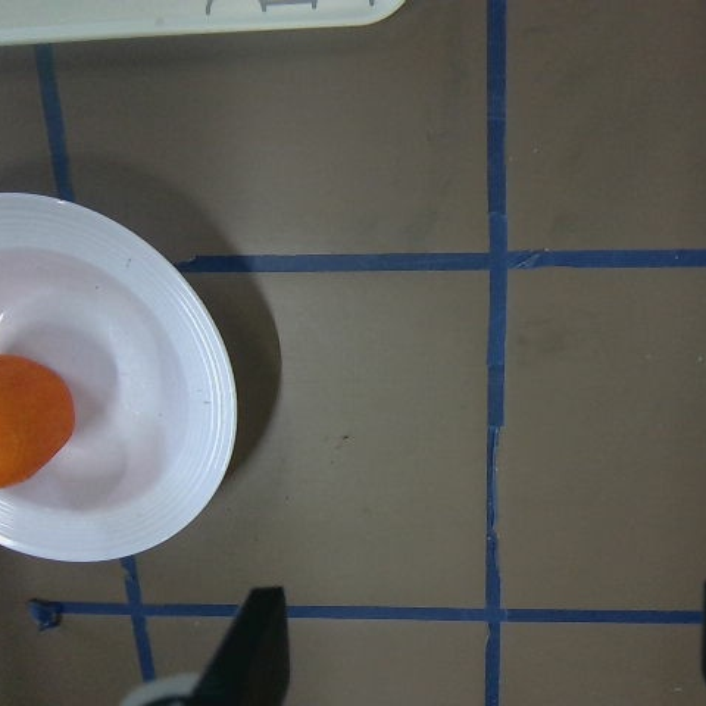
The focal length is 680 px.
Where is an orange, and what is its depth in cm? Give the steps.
Location: (19, 405)
Endpoints: (20, 356), (20, 481)
Size in pixels = 481 - 356 = 125 px
Physical size ≈ 7.4 cm
Depth = focal length * physical size / size in pixels = 680 * 7.4 / 125 = 40.3 cm
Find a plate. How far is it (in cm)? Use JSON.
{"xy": [69, 293], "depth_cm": 39.3}
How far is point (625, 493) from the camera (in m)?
0.428
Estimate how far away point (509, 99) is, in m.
0.362
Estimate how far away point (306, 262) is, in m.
0.393
